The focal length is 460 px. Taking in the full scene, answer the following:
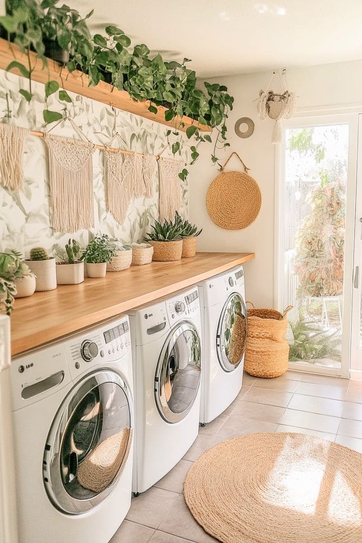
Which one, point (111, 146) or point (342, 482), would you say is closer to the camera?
point (342, 482)

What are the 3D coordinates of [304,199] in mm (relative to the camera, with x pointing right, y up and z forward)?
(982, 572, 3674)

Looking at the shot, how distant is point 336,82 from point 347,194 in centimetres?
82

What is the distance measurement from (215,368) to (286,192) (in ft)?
5.39

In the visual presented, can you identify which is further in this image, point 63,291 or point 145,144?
point 145,144

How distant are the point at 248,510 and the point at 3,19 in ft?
7.03

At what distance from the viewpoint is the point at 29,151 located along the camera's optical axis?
7.38 feet

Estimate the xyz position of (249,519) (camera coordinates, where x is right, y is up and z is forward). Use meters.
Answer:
(0.30, -1.08, 2.01)

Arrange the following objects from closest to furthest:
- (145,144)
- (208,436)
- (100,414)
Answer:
(100,414) → (208,436) → (145,144)

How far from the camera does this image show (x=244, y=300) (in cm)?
328

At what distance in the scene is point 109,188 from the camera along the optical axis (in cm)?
287

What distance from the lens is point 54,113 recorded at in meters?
1.72

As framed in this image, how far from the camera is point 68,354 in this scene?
1.55m

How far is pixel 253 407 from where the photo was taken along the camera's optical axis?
312cm

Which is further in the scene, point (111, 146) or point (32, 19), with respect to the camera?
point (111, 146)

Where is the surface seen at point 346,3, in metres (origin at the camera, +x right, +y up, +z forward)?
(0.84, 1.35, 2.34)

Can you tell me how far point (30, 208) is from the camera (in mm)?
2277

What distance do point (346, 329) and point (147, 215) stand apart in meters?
1.79

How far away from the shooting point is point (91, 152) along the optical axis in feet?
8.74

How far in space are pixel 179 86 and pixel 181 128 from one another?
65cm

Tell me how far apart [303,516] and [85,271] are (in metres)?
1.63

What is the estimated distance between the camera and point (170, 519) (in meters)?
2.01

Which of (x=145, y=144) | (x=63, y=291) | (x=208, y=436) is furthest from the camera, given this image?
(x=145, y=144)
